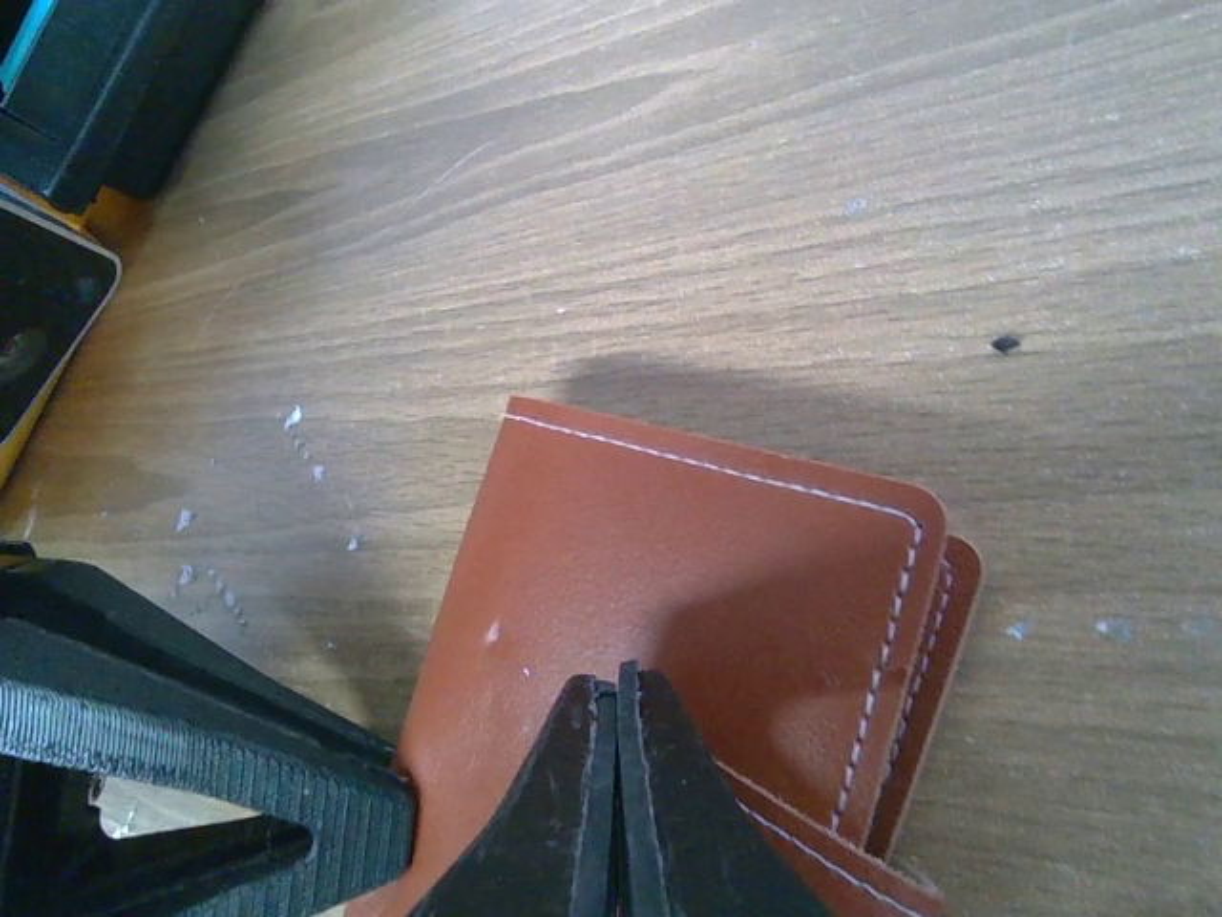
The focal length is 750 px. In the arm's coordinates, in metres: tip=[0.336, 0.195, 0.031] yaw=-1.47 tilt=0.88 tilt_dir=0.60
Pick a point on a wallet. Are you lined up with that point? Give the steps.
Wallet: pixel (799, 593)
Where the gripper would land, going straight down: (692, 711)
Error right in the picture ≈ 0.022 m
Error up in the picture ≈ 0.015 m
Picture right, in the arm's axes = (cos(yaw), sin(yaw)) = (cos(-1.47), sin(-1.47)) = (0.101, -0.995)
Picture up, in the arm's axes = (-sin(yaw), cos(yaw)) = (0.995, 0.101)
Move = error right × picture right + error up × picture up = 0.022 × (0.101, -0.995) + 0.015 × (0.995, 0.101) = (0.017, -0.020) m
New position = tip + move = (0.336, 0.195) + (0.017, -0.020) = (0.353, 0.175) m
Distance to move = √(0.017² + (-0.020)²) = 0.026 m
Lined up (within 0.02 m)? 0.026 ≥ 0.02, so no
